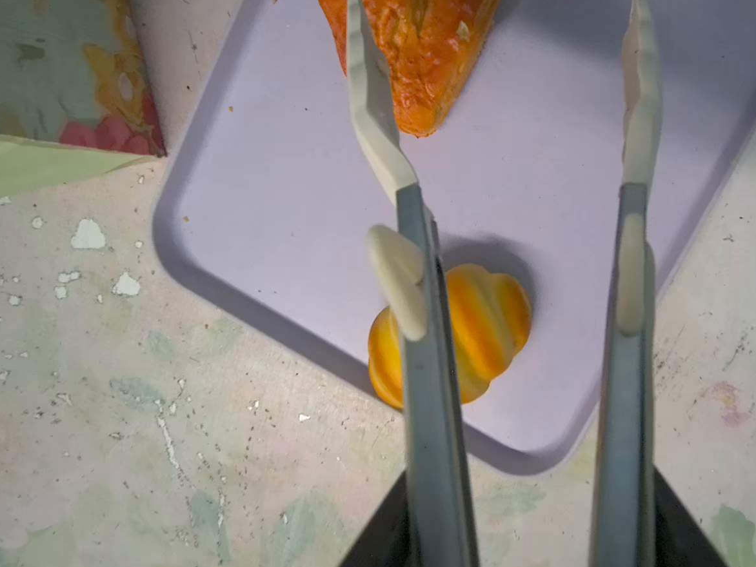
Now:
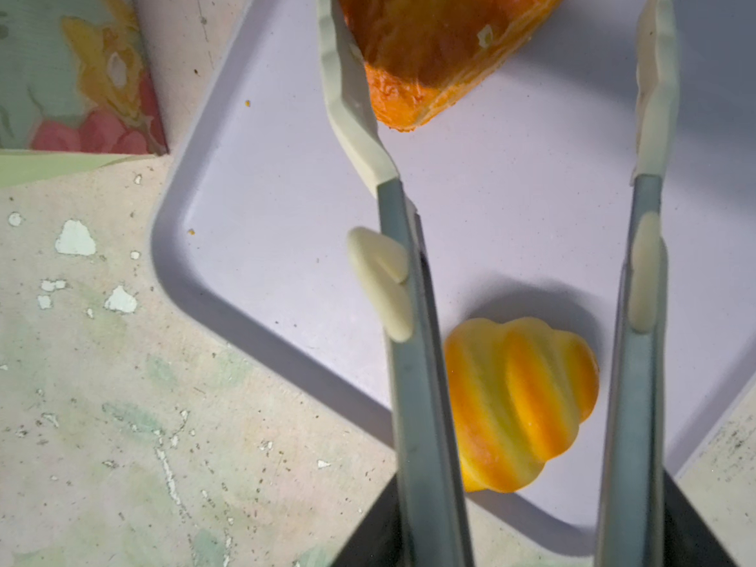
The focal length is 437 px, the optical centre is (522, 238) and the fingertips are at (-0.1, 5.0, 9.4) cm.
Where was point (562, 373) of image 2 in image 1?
[496, 306]
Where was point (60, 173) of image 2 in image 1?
[76, 178]
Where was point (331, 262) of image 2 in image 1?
[308, 235]
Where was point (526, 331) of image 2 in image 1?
[464, 274]
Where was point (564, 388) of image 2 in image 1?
[498, 318]
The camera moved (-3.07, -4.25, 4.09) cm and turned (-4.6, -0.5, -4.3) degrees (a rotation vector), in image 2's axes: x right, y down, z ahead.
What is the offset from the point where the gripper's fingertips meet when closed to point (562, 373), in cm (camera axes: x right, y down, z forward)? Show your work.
Match in image 1: (496, 306)
Lens distortion: small
Without the rotation = (496, 306) rotated by (4.6, 0.5, 4.3) degrees = (496, 268)
Parallax in y = 268 − 373 = -105 px
Pixels from centre = 268 − 238 = 30 px
Depth = (focal length × move down − pixels from centre × move ahead) / parallax = (437 × (-4.25) − 30 × 4.09) / (-105) = (-1857.25 − 122.7) / (-105) = -1979.95 / (-105) = 18.9 cm
Right of the camera ≈ 1.7 cm
Down from the camera ≈ 5.4 cm
Offset = (right, down, depth) − fingertips = (1.7, 5.4, 18.9) − (-0.1, 5.0, 9.4) = (1.8, 0.4, 9.5) cm
Between the fingers? no
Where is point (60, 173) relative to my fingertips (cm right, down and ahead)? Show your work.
Match in image 1: (76, 178)
Lens distortion: small
Without the rotation = (76, 178) rotated by (4.6, 0.5, 4.3) degrees = (83, 109)
Parallax in y = 109 − 173 = -64 px
Pixels from centre = 109 − 238 = -129 px
Depth = (focal length × move down − pixels from centre × move ahead) / parallax = (437 × (-4.25) − (-129) × 4.09) / (-64) = (-1857.25 − (-527.61)) / (-64) = -1329.64 / (-64) = 20.8 cm
Right of the camera = (x − centre x) × depth / focal length = (60 − 522) × 20.8 / 437 = -22.0 cm
Down from the camera = (y − centre y) × depth / focal length = (173 − 238) × 20.8 / 437 = -3.1 cm
Offset = (right, down, depth) − fingertips = (-22.0, -3.1, 20.8) − (-0.1, 5.0, 9.4) = (-21.9, -8.1, 11.4) cm
Between the fingers? no
